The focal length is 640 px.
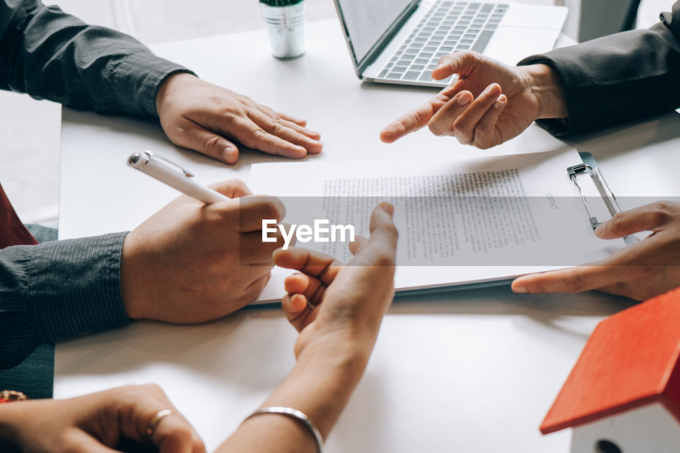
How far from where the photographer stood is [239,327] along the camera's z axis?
62cm

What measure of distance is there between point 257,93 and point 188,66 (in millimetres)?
190

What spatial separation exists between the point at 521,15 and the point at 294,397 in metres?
1.02

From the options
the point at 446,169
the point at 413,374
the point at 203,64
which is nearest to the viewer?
the point at 413,374

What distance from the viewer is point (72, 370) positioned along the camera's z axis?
0.59 m

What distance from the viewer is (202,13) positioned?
11.6 feet

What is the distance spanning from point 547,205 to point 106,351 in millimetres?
472

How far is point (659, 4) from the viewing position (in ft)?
7.99

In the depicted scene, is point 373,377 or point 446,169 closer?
point 373,377

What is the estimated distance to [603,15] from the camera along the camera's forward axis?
6.47 ft

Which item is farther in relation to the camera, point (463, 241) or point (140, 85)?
point (140, 85)

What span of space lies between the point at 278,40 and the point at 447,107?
46 centimetres

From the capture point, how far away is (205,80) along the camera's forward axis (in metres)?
1.08

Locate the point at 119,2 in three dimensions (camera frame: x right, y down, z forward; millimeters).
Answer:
(-851, -868, 2553)

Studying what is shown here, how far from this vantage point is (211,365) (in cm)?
57

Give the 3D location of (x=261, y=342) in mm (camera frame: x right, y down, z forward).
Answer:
(-72, 107, 595)

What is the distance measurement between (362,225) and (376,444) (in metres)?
0.26

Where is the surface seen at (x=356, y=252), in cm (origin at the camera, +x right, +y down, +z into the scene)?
(2, 2, 61)

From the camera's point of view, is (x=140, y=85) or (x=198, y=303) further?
(x=140, y=85)

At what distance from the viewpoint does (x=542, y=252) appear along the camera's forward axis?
0.63m

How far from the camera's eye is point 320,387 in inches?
19.1

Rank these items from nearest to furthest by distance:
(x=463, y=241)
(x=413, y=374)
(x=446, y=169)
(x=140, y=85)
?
1. (x=413, y=374)
2. (x=463, y=241)
3. (x=446, y=169)
4. (x=140, y=85)

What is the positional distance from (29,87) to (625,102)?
3.04ft
